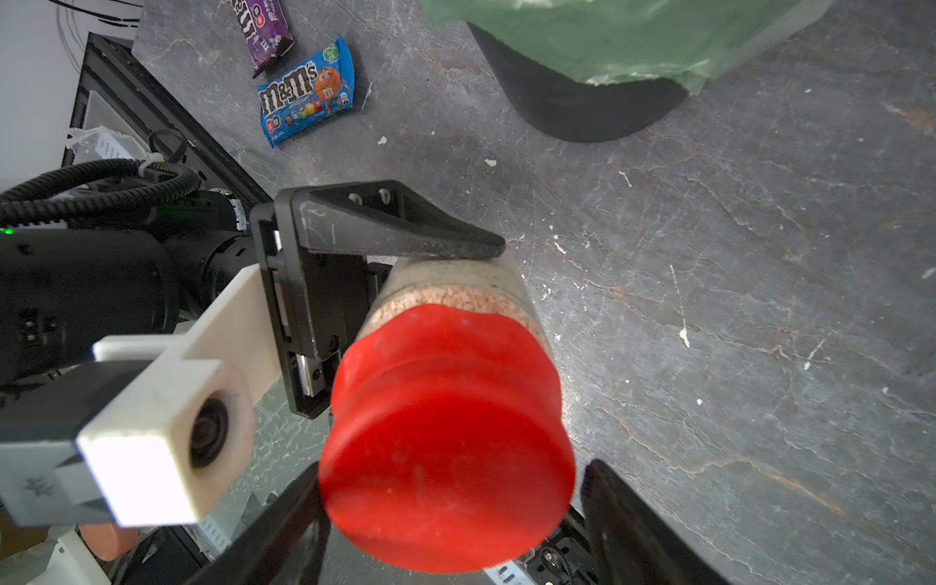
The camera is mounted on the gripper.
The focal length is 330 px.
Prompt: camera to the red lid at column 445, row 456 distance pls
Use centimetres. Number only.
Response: 7.3

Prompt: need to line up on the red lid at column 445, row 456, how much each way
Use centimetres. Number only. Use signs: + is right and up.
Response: -0.3, 2.4

